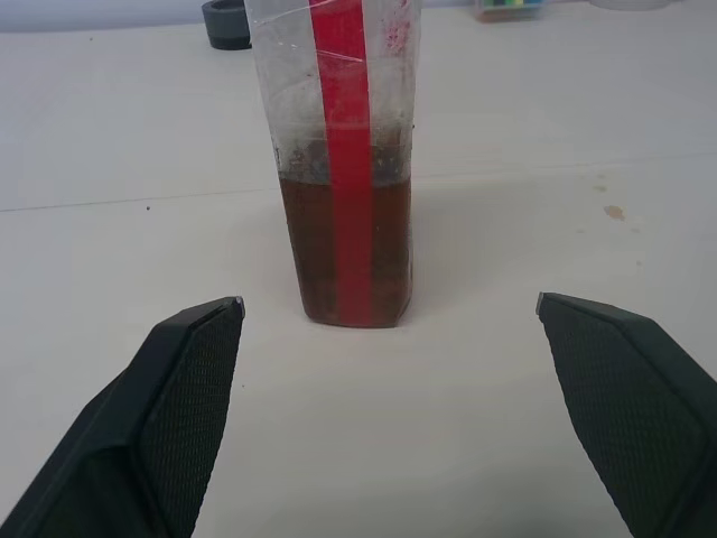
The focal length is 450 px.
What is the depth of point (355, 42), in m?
0.12
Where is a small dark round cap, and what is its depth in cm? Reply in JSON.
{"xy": [225, 16], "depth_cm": 44.9}
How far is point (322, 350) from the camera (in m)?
0.17
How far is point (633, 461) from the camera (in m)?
0.07
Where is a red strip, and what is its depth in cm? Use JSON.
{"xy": [337, 19], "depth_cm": 11.4}
